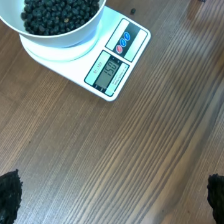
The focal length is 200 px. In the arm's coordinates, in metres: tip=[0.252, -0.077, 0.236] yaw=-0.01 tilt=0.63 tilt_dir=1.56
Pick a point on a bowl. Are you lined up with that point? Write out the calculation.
Bowl: at (54, 37)
Where the gripper would land if lowered vertically: (118, 157)
Gap right in the picture ≈ -0.087 m
Gap up in the picture ≈ 0.160 m
Picture right, in the arm's axes = (cos(yaw), sin(yaw)) = (cos(-0.01), sin(-0.01)) = (1.000, -0.010)
Picture up, in the arm's axes = (-sin(yaw), cos(yaw)) = (0.010, 1.000)
Move = gap right * picture right + gap up * picture up = -0.087 * (1.000, -0.010) + 0.160 * (0.010, 1.000) = (-0.085, 0.161) m
Goal = tip + move = (0.252, -0.077) + (-0.085, 0.161) = (0.167, 0.084) m
Length of the move = sqrt((-0.085)^2 + 0.161^2) = 0.182 m
Lined up (within 0.02 m)? 0.182 >= 0.02, so no
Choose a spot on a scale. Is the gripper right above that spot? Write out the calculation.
Scale: at (113, 62)
Where the gripper would land if lowered vertically: (118, 157)
Gap right in the picture ≈ -0.011 m
Gap up in the picture ≈ 0.164 m
Picture right, in the arm's axes = (cos(yaw), sin(yaw)) = (cos(-0.01), sin(-0.01)) = (1.000, -0.010)
Picture up, in the arm's axes = (-sin(yaw), cos(yaw)) = (0.010, 1.000)
Move = gap right * picture right + gap up * picture up = -0.011 * (1.000, -0.010) + 0.164 * (0.010, 1.000) = (-0.009, 0.164) m
Goal = tip + move = (0.252, -0.077) + (-0.009, 0.164) = (0.243, 0.087) m
Length of the move = sqrt((-0.009)^2 + 0.164^2) = 0.164 m
Lined up (within 0.02 m)? 0.164 >= 0.02, so no
